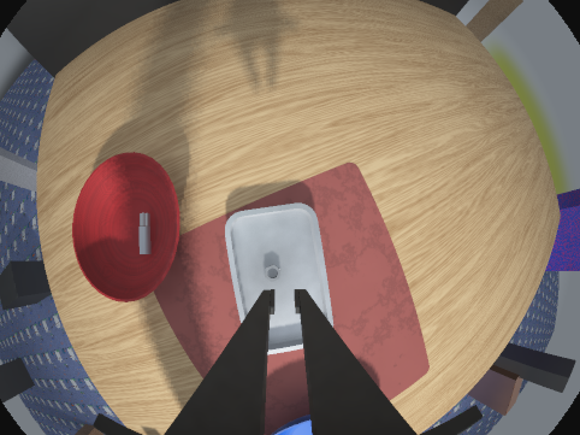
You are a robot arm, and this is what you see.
range to point <225, 251> ... 224 millimeters
the tray at <283, 251> → the plug at <145, 234> length ... 160 millimeters
straight-line distance the bowl at <118, 224> to the nut at <276, 277> ... 210 millimeters
camera range to the bowl at <118, 224> ... 206 millimeters
point <284, 169> camera depth ... 244 millimeters
more distant: point <450, 362> or the plug at <145, 234> ... Point <450, 362>
the tray at <283, 251> depth value ... 229 millimeters
lens-to-nut at <276, 277> distance ... 216 millimeters
